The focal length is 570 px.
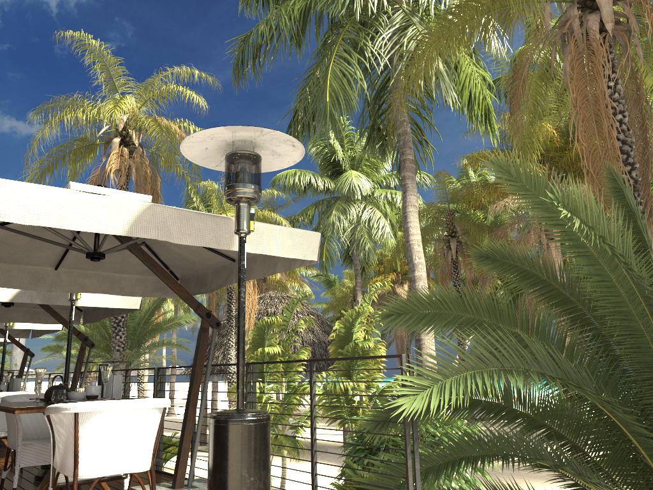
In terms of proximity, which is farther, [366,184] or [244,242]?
[366,184]

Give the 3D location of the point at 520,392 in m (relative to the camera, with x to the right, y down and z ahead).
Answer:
(1.61, 1.32, 4.70)

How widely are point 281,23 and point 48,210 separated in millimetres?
10748

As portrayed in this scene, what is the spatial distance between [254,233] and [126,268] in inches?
89.3

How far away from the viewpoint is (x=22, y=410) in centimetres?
326

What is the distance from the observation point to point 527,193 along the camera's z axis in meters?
4.41

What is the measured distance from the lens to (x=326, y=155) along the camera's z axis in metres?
29.6

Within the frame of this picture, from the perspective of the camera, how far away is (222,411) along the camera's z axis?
281 cm

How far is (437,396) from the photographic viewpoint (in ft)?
10.0

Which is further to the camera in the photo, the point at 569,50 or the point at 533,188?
the point at 569,50

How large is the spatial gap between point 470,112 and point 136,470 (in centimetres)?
1374

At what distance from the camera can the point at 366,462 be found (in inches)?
351

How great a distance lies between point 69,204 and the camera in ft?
9.83

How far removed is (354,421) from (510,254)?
645 cm

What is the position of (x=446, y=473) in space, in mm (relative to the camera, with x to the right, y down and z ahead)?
(751, 1504, 3552)

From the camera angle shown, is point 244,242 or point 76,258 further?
point 76,258

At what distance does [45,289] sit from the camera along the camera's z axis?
504 cm

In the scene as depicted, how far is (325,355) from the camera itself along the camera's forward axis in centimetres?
2157

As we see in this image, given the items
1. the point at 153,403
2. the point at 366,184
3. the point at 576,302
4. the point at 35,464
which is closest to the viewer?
the point at 153,403

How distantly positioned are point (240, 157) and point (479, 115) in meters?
11.7

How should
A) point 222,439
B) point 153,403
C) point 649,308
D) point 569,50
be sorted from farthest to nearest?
1. point 569,50
2. point 649,308
3. point 153,403
4. point 222,439

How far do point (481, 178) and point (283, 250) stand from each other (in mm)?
34839

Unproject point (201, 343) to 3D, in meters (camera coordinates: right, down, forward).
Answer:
(-1.00, 0.88, 4.55)
